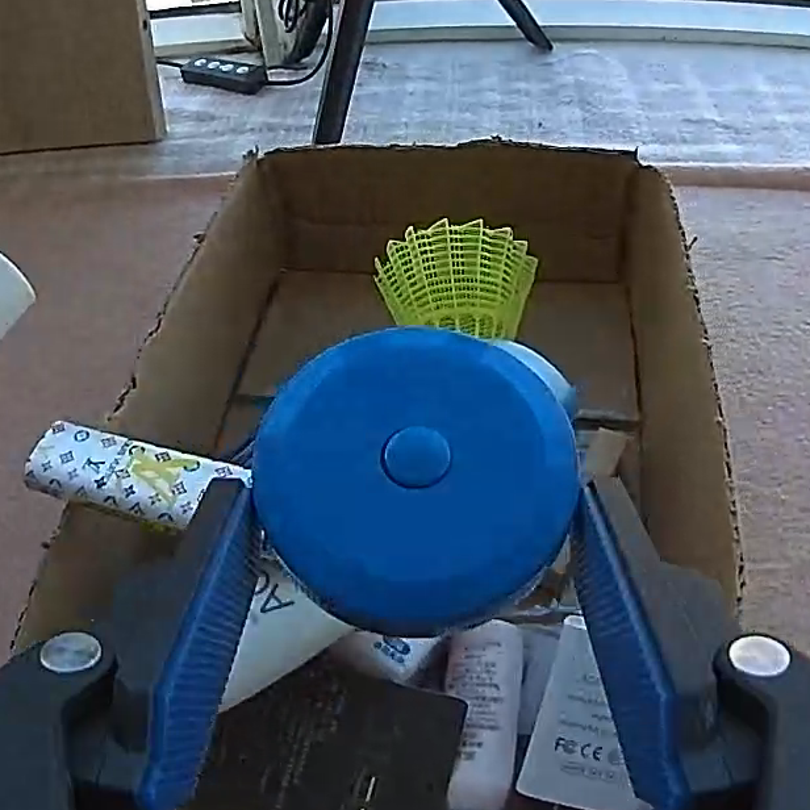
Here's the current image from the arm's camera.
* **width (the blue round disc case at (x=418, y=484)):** 4.8 centimeters
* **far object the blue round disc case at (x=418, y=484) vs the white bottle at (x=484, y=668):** The white bottle
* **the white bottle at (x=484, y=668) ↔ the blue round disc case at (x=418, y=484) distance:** 10.8 centimeters
